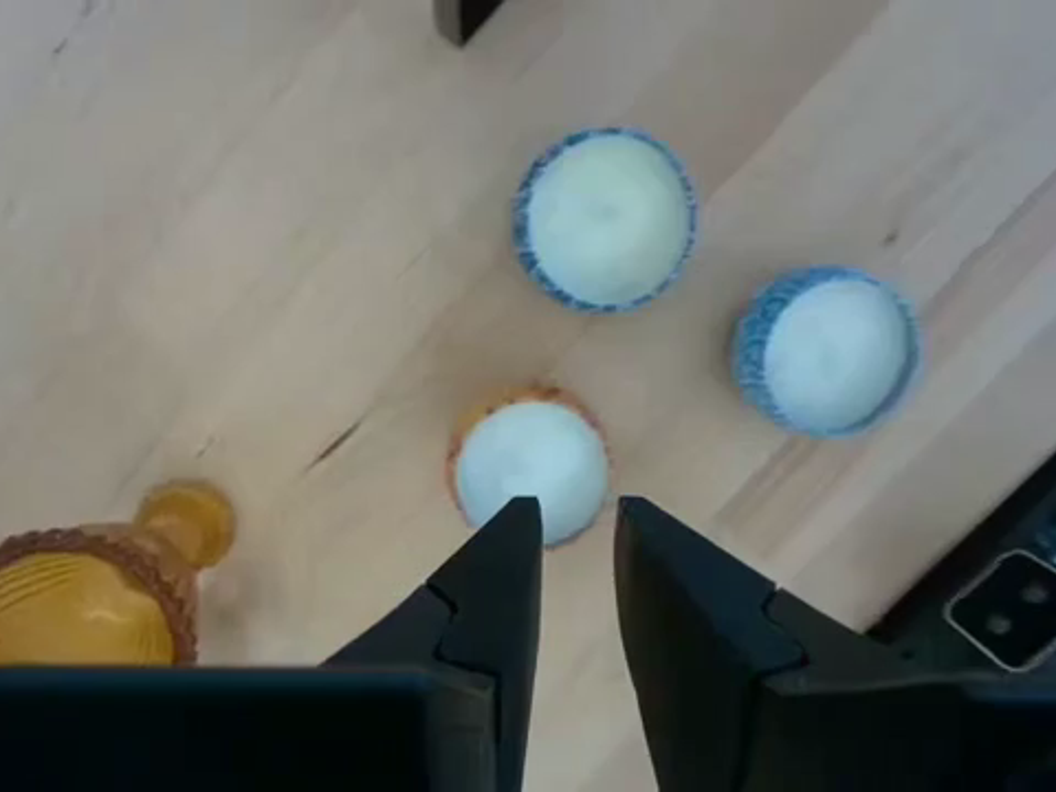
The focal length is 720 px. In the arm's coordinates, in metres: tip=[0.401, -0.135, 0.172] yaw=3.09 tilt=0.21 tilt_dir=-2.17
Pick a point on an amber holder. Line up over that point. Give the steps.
Amber holder: pixel (75, 595)
Where the gripper would land: (486, 377)
Gap right in the image ≈ -0.122 m
Gap up in the image ≈ -0.047 m
Image right, in the arm's axes = (cos(yaw), sin(yaw)) = (cos(3.09), sin(3.09)) = (-0.999, 0.052)
Image up, in the arm's axes = (-sin(yaw), cos(yaw)) = (-0.052, -0.999)
Move = gap right × image right + gap up × image up = -0.122 × (-0.999, 0.052) + (-0.047) × (-0.052, -0.999) = (0.124, 0.041) m
Target = tip + move = (0.401, -0.135) + (0.124, 0.041) = (0.525, -0.094) m
Distance to move = √(0.124² + 0.041²) = 0.131 m
Lined up before the move (within 0.02 m)? 0.131 ≥ 0.02, so no
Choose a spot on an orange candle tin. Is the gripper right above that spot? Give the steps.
Orange candle tin: pixel (531, 460)
Where the gripper would land: (486, 377)
Gap right in the image ≈ 0.012 m
Gap up in the image ≈ -0.025 m
Image right, in the arm's axes = (cos(yaw), sin(yaw)) = (cos(3.09), sin(3.09)) = (-0.999, 0.052)
Image up, in the arm's axes = (-sin(yaw), cos(yaw)) = (-0.052, -0.999)
Move = gap right × image right + gap up × image up = 0.012 × (-0.999, 0.052) + (-0.025) × (-0.052, -0.999) = (-0.011, 0.026) m
Target = tip + move = (0.401, -0.135) + (-0.011, 0.026) = (0.390, -0.109) m
Distance to move = √((-0.011)² + 0.026²) = 0.028 m
Lined up (within 0.02 m)? 0.028 ≥ 0.02, so no
